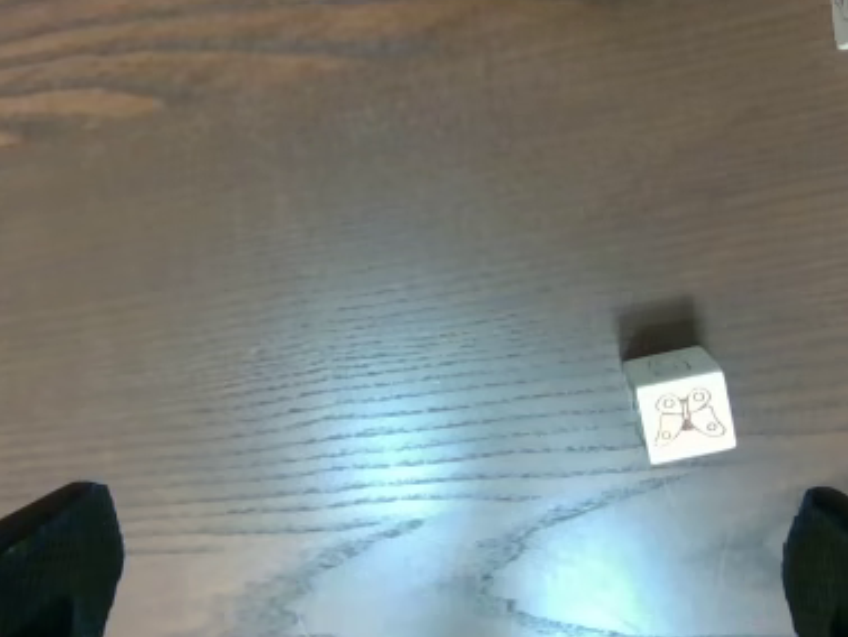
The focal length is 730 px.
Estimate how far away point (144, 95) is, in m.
0.275
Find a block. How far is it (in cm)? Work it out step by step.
Location: (676, 377)
Edge pixels: (640, 413), (728, 394)
Size in pixels = sqrt((728 - 640)^2 + (413 - 394)^2) = 90 px
True size: about 3.0 cm
Distance from the camera = focal length * true size / size in pixels = 730 * 3.0 / 90 = 24.3 cm
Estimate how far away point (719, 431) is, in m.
0.249
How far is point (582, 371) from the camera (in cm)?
28.1
